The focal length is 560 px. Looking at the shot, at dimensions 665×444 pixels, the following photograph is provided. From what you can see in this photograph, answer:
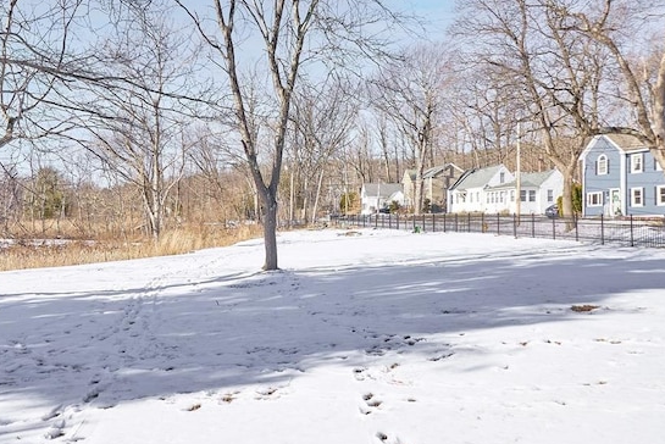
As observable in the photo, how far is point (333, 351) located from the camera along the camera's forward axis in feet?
18.4

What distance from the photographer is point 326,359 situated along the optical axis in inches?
211

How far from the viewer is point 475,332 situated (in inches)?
248

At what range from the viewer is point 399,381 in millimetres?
4613

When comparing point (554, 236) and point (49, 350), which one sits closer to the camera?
point (49, 350)

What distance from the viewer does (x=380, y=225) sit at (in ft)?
130

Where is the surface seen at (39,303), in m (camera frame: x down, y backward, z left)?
(1.29, -8.78, 4.67)

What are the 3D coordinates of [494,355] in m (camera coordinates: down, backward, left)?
(1.27, -5.33, -1.54)

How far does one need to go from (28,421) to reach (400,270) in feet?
31.4

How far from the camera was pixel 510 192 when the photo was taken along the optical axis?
56.1 m

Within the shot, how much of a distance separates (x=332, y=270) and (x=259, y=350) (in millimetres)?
7507

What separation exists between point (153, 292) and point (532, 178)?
52.0 m

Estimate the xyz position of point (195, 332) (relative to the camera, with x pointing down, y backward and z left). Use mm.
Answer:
(1302, -6543, 1612)

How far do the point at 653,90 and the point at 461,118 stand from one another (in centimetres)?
1646

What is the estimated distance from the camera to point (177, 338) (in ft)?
20.4

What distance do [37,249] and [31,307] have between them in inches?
601

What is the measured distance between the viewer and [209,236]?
27353mm

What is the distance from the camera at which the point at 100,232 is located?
32692 mm

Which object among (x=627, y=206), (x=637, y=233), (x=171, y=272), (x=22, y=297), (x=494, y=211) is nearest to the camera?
(x=22, y=297)

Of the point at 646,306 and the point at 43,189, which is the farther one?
the point at 646,306

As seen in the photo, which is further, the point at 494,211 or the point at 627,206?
the point at 494,211

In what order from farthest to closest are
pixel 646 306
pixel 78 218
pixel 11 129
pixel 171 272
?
pixel 78 218 → pixel 171 272 → pixel 646 306 → pixel 11 129

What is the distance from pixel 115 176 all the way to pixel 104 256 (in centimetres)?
1380
